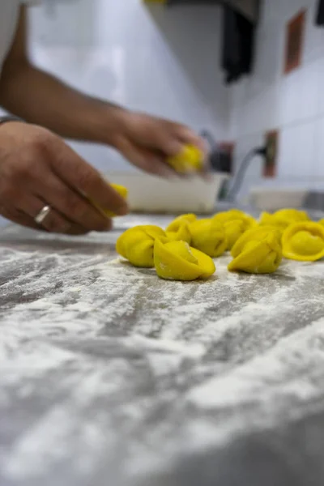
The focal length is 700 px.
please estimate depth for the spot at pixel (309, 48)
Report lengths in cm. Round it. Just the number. 145
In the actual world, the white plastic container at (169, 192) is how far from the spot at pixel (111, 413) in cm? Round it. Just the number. 81
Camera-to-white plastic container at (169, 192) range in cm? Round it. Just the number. 135
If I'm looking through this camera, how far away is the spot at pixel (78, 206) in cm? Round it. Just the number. 91
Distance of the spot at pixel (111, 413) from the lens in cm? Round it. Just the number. 58
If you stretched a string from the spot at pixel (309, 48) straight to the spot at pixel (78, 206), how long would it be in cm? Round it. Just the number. 77
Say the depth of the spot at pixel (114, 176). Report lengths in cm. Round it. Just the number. 135
